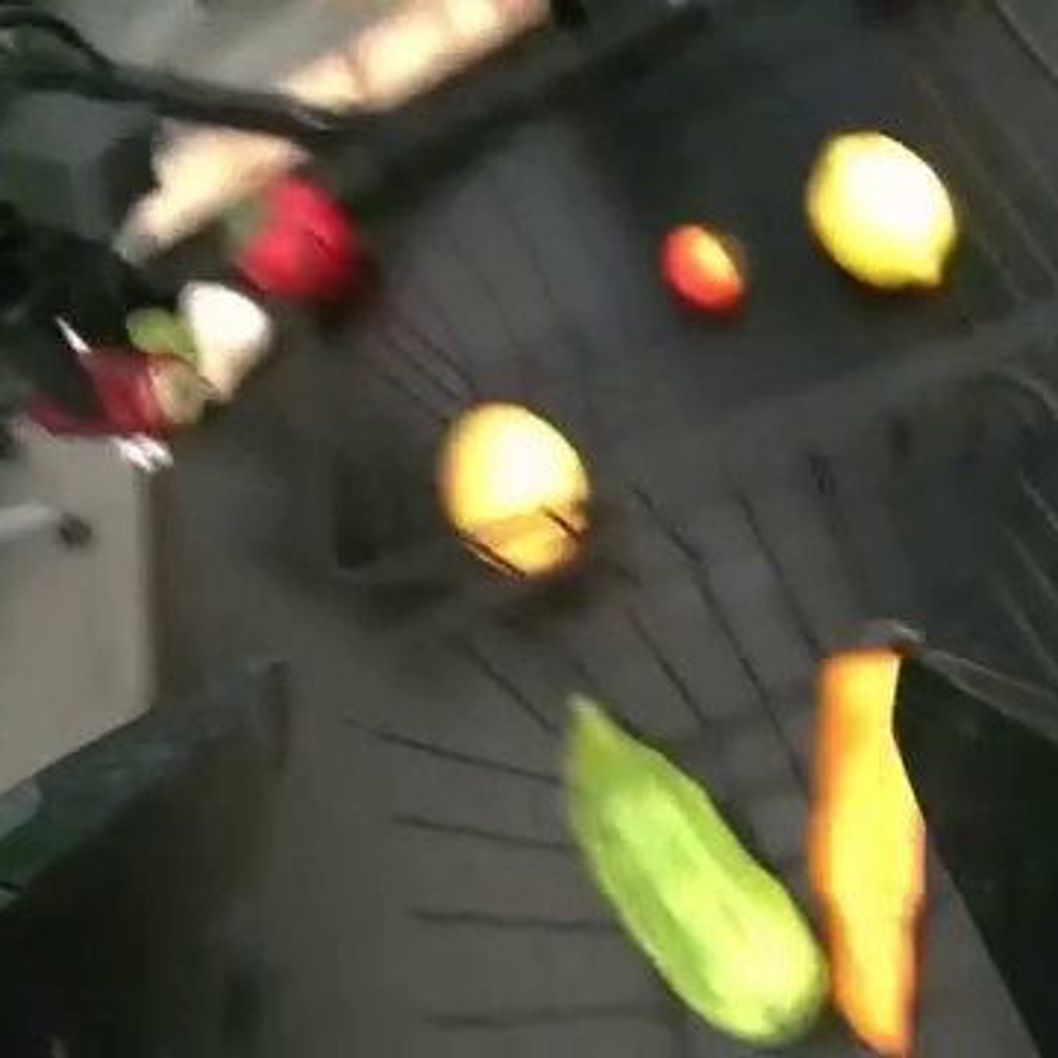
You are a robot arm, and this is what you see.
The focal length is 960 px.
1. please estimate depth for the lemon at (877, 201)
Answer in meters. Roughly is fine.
0.41 m.
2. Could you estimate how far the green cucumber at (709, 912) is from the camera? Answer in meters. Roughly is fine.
0.30 m.
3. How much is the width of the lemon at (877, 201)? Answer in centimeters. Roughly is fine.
7 cm.
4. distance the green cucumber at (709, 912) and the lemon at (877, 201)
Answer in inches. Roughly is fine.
12 in.
